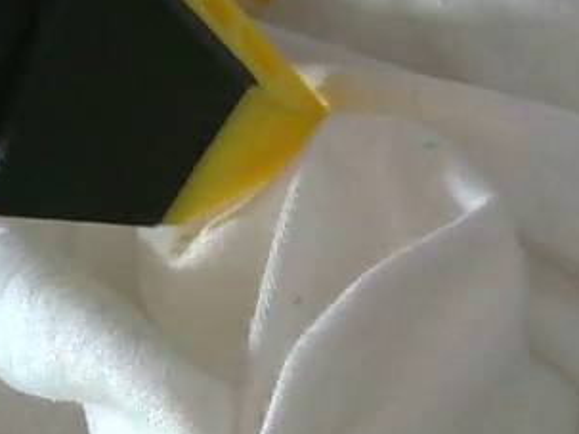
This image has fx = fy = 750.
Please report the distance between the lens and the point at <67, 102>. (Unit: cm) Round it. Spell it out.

Twelve centimetres

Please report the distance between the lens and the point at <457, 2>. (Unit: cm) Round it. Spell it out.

Eighteen centimetres

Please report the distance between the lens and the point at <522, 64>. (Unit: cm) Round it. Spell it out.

Seventeen centimetres

